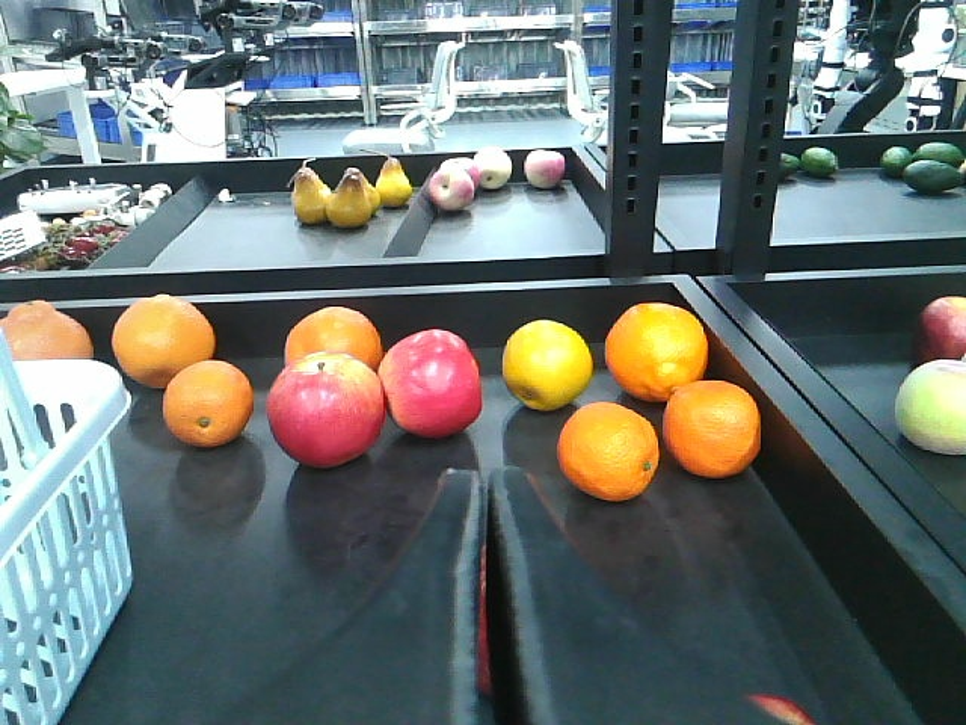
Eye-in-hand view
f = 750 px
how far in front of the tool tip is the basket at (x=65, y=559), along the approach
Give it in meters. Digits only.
0.235
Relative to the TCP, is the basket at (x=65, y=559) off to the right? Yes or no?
no
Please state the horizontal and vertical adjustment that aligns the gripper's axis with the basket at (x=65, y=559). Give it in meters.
left 0.219, then down 0.180
